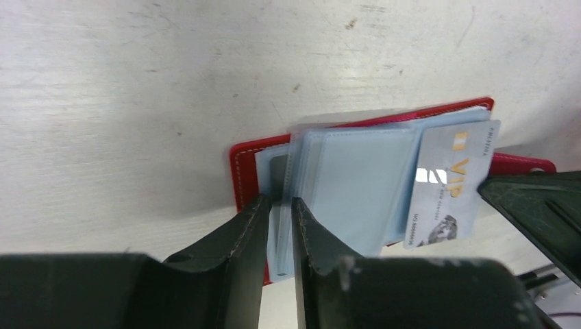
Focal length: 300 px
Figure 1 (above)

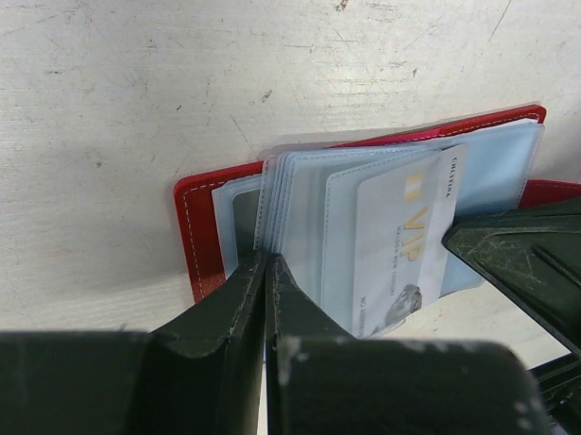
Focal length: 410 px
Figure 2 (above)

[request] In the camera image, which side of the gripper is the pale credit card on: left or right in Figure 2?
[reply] right
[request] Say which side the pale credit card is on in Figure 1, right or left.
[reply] right
